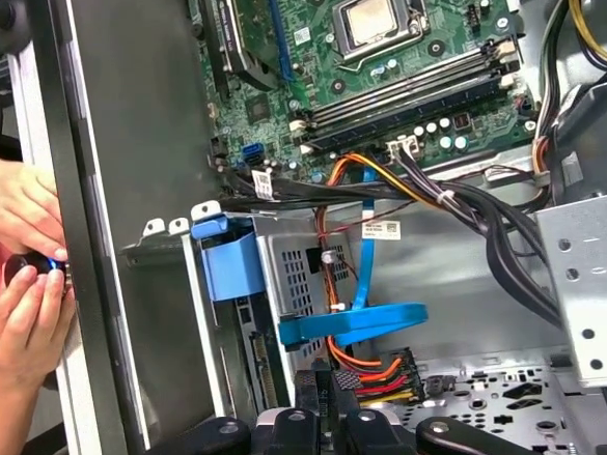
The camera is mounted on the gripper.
depth of the point at 74,411 relative to the point at 156,29, how much more
Answer in a sentence.
Answer:
In this image, the point at 74,411 is behind the point at 156,29 by roughly 15.0 cm.
What is the true 3D distance from the point at 290,299 to the point at 598,121? Answer in a sentence.
Answer:
The distance of the point at 290,299 from the point at 598,121 is about 15.9 cm.
Seen from the camera, which is farther off, the point at 580,118 or the point at 105,193? Answer in a sentence.
Answer:
In terms of distance to the camera, between the point at 580,118 and the point at 105,193 the larger belongs to the point at 105,193.
camera to the point at 290,299 longer than camera to the point at 79,452? Yes or no?
Answer:
No
What's the z-distance of the point at 598,121 from the camera? Answer in a sentence.
Answer:
The camera sees the point at 598,121 at a depth of 16.8 cm.
What's the straight distance from the point at 580,118 over to the point at 74,411? Answer in a sentence.
Answer:
Between the point at 580,118 and the point at 74,411, the distance is 55.8 cm.
